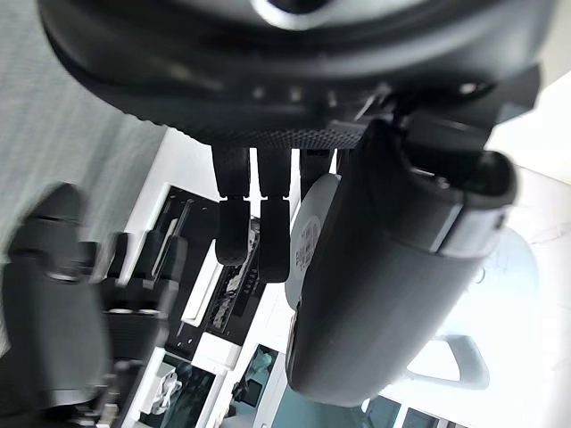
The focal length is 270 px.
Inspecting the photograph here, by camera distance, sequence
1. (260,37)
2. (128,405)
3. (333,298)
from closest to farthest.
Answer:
(260,37), (333,298), (128,405)

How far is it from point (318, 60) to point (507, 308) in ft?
0.43

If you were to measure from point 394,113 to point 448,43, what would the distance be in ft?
0.04

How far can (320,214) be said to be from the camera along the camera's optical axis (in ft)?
0.35

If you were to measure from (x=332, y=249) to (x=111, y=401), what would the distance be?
0.525ft

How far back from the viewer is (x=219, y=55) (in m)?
0.04

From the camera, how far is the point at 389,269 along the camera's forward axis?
0.177 feet

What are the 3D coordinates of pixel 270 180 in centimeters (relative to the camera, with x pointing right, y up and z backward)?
(-1.4, 2.4, -13.1)

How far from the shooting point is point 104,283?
0.21 metres

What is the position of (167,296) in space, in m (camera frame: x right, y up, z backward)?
(-0.110, -0.056, -0.223)

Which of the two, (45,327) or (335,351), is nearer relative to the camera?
(335,351)

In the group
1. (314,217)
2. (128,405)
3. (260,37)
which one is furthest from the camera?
(128,405)

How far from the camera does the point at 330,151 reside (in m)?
0.11

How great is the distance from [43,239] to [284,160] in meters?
0.12

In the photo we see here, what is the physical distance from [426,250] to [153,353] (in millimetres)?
198

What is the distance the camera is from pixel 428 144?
0.05 metres

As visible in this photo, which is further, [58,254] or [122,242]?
[122,242]

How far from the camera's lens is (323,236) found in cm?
6.4

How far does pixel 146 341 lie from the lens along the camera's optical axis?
0.18 meters

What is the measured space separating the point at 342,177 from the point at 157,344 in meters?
0.20

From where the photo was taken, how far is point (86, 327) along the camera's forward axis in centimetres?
12.9

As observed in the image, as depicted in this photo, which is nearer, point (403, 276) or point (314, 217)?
point (403, 276)

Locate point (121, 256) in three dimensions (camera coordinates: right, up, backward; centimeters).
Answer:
(-15.2, -2.3, -22.9)
